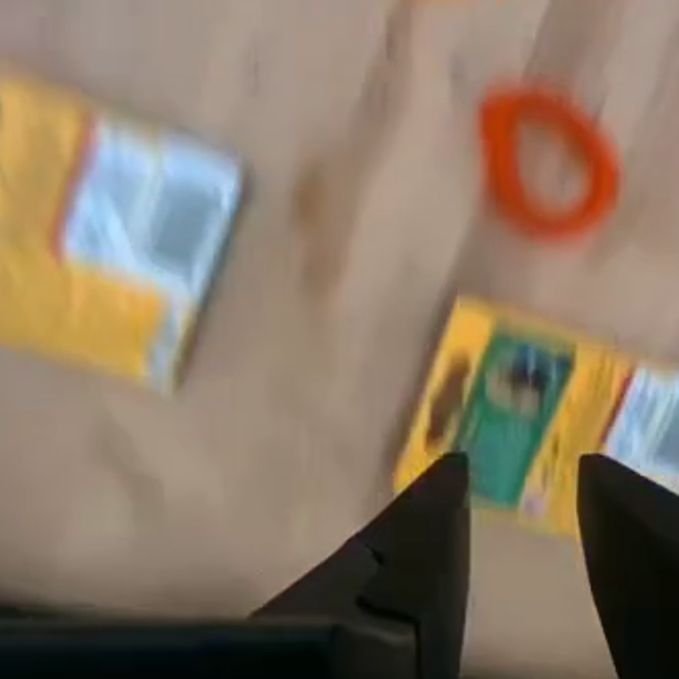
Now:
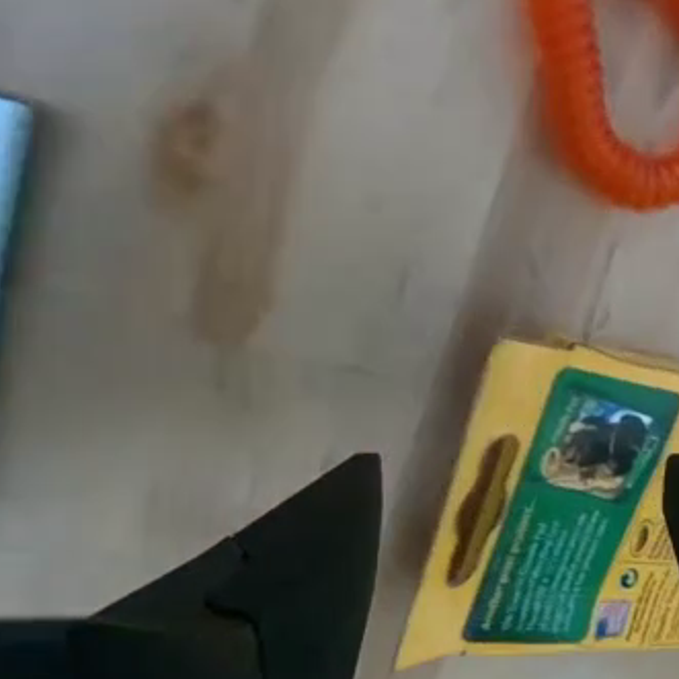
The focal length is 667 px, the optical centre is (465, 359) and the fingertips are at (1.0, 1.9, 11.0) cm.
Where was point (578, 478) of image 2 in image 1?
[510, 398]
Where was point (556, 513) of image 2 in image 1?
[496, 420]
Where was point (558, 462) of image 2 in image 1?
[497, 384]
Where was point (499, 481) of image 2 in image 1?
[459, 385]
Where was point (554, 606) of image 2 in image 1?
[497, 482]
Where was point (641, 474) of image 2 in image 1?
[550, 402]
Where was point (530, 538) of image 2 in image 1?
[479, 431]
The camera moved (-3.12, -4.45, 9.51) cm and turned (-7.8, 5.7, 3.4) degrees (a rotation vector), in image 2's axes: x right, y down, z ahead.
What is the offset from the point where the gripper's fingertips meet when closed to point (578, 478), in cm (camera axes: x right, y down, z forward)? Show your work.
Same point in image 1: (510, 398)
Lens distortion: small
Corrected for the turn = (510, 398) rotated by (7.8, -5.7, -3.4) degrees = (443, 306)
Parallax in y = 306 - 478 = -172 px
Pixels from centre = 306 - 359 = -53 px
Depth = (focal length * move down - pixels from centre * move ahead) / parallax = (667 * (-4.45) - (-53) * 9.51) / (-172) = (-2968.15 - (-504.03)) / (-172) = -2464.12 / (-172) = 14.3 cm
Right of the camera = (x - centre x) * depth / focal length = (578 - 465) * 14.3 / 667 = 2.4 cm
Down from the camera = (y - centre y) * depth / focal length = (478 - 359) * 14.3 / 667 = 2.6 cm
Offset = (right, down, depth) - fingertips = (2.4, 2.6, 14.3) - (1.0, 1.9, 11.0) = (1.4, 0.7, 3.3) cm
Between the fingers? no
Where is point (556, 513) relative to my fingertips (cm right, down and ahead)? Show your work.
Same point in image 1: (496, 420)
Lens distortion: small
Corrected for the turn = (496, 420) rotated by (7.8, -5.7, -3.4) degrees = (430, 329)
Parallax in y = 329 - 513 = -184 px
Pixels from centre = 329 - 359 = -30 px
Depth = (focal length * move down - pixels from centre * move ahead) / parallax = (667 * (-4.45) - (-30) * 9.51) / (-184) = (-2968.15 - (-285.3)) / (-184) = -2682.85 / (-184) = 14.6 cm
Right of the camera = (x - centre x) * depth / focal length = (556 - 465) * 14.6 / 667 = 2.0 cm
Down from the camera = (y - centre y) * depth / focal length = (513 - 359) * 14.6 / 667 = 3.4 cm
Offset = (right, down, depth) - fingertips = (2.0, 3.4, 14.6) - (1.0, 1.9, 11.0) = (1.0, 1.5, 3.6) cm
Between the fingers? no
